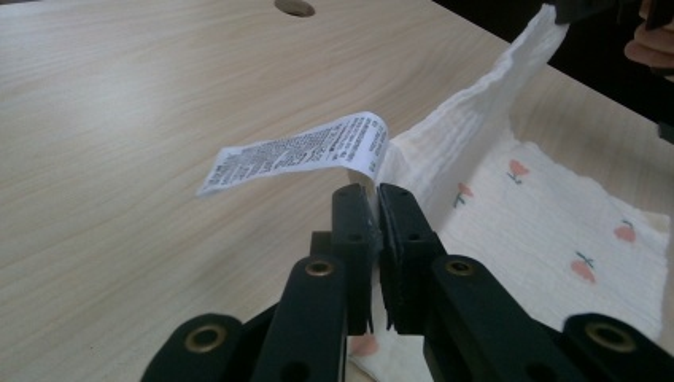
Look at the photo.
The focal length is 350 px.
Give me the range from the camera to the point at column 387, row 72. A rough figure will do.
Looks like 14 inches.

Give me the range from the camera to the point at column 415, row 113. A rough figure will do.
Looks like 13 inches.

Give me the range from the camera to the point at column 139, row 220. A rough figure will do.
Looks like 7 inches.

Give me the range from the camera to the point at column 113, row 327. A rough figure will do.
Looks like 6 inches.

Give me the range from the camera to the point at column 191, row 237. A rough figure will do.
Looks like 7 inches.

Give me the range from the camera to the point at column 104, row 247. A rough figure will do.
Looks like 7 inches.

